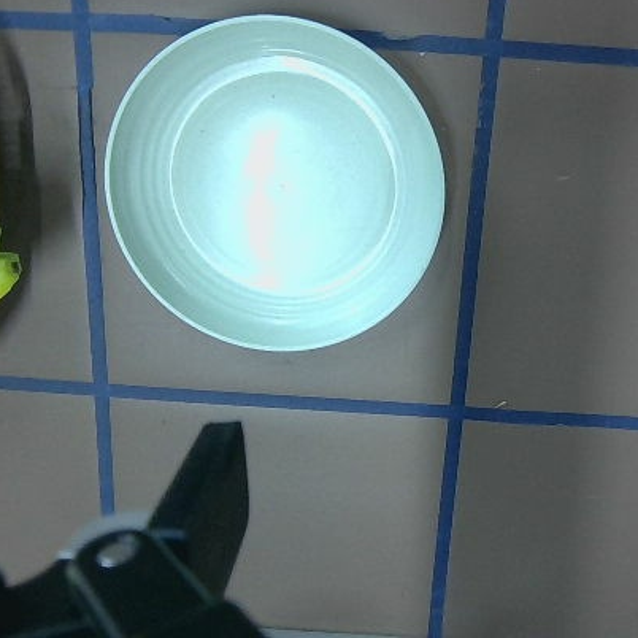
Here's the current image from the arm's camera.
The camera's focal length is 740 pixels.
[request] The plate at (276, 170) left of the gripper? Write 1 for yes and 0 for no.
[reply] 1
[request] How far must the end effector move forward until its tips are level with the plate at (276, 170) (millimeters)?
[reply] approximately 292 millimeters
